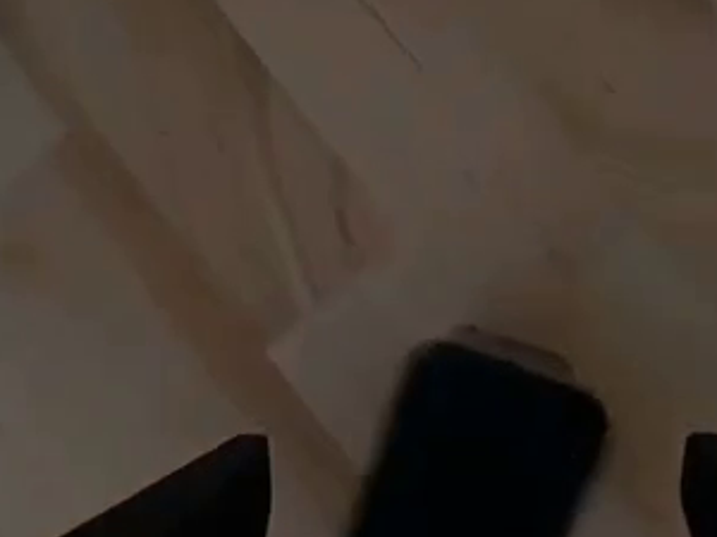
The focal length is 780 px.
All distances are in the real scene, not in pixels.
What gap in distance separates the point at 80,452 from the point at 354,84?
122 millimetres

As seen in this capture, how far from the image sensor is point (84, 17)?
215 millimetres

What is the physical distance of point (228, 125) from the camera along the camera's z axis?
0.20 metres

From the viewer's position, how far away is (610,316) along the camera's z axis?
18.4cm

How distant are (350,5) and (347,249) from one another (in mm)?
61

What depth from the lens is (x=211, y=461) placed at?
95 mm

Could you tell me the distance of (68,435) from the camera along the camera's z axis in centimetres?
21.1

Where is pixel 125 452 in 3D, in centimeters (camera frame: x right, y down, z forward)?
(-6.2, 4.9, 20.8)

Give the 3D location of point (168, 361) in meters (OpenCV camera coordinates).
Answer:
(-0.050, 0.025, 0.206)

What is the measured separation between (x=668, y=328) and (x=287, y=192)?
0.10 meters

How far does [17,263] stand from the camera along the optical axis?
21.6 centimetres

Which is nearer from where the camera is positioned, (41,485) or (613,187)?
(613,187)

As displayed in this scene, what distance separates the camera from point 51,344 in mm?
213

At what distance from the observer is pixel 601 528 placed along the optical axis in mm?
182

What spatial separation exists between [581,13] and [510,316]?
75 millimetres

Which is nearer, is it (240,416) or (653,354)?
(653,354)

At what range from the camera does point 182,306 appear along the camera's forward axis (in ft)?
0.68

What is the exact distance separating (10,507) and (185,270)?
0.08 m

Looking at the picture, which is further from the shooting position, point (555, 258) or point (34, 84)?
point (34, 84)

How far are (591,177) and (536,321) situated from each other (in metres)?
0.04

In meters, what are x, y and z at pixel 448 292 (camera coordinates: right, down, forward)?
(0.022, 0.006, 0.192)
